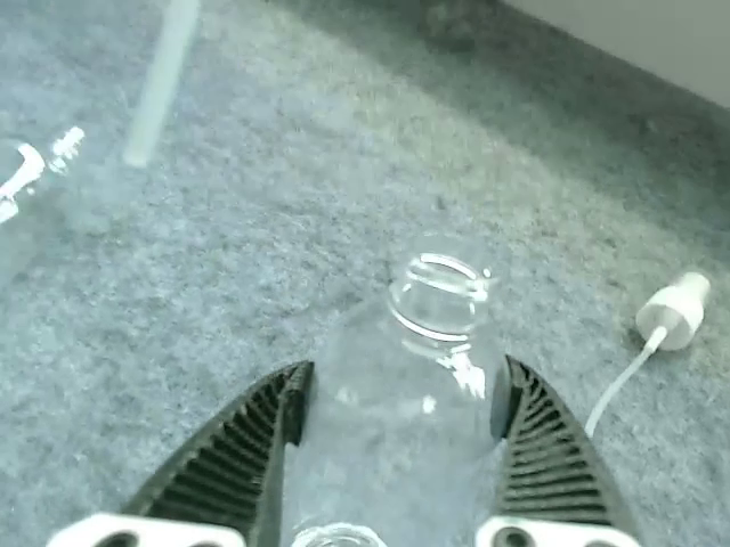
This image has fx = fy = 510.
Estimate the distance between the camera and point (188,471).
85 mm.
Estimate, in the real 3D scene, the distance from point (169,122) to point (672,192).
286 mm.
Compute the depth of point (355,370) in camera coordinates.
119 mm.
Measure the straight-line distance from point (260,465) to point (355,370).
33 mm.
